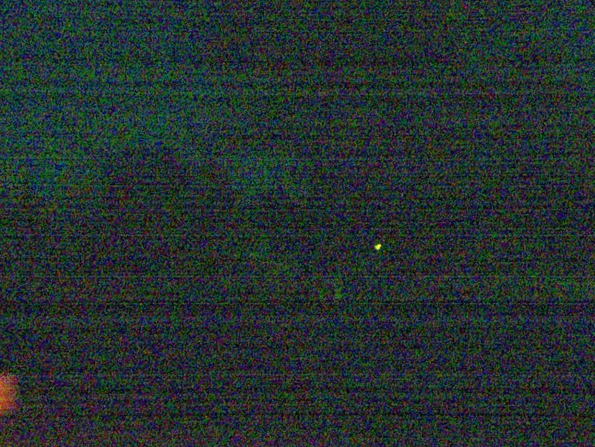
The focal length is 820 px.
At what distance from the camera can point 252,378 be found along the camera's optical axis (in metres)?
13.2

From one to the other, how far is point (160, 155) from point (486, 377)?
38.4 metres

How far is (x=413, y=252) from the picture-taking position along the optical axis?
45.8ft

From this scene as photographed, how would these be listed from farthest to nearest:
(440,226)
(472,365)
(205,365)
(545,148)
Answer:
1. (472,365)
2. (440,226)
3. (205,365)
4. (545,148)

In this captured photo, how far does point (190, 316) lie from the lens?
12.5 meters

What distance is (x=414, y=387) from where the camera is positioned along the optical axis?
17467mm

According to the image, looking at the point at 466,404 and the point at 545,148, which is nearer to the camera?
the point at 545,148

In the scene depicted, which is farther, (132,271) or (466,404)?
(466,404)

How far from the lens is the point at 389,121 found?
14.1 metres

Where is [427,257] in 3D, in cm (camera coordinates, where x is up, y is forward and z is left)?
(-55, 1376, -222)

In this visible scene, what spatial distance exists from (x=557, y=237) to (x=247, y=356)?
595 cm

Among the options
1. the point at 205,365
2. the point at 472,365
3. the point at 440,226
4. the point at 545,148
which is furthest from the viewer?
the point at 472,365

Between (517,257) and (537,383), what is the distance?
17.9 feet

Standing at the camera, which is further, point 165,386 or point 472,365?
point 472,365

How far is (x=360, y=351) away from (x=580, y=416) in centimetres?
403

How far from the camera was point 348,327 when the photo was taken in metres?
13.1

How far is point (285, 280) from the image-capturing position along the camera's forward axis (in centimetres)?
1520

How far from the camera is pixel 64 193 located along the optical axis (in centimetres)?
1323

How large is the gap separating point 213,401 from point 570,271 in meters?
6.14

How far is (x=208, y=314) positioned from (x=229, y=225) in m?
1.54

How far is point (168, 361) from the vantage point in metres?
13.0

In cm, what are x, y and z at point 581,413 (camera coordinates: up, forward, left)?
(-278, 1203, -429)

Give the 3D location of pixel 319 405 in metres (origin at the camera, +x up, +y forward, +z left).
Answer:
(-2.78, 12.75, -0.35)
